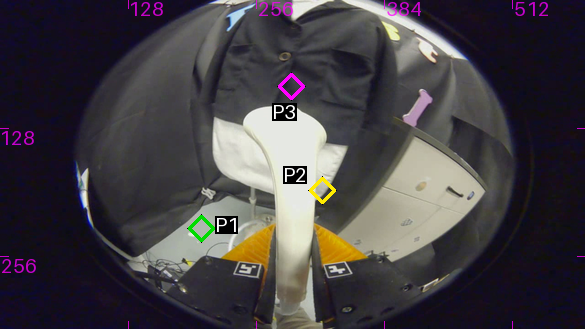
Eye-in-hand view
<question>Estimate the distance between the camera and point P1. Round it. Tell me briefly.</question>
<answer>Close to 37 inches.</answer>
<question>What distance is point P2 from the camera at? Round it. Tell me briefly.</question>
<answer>Estimated at 13 inches.</answer>
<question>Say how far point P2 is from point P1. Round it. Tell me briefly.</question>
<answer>About 47 inches.</answer>
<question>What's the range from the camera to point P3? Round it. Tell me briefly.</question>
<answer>About 10 inches from the camera.</answer>
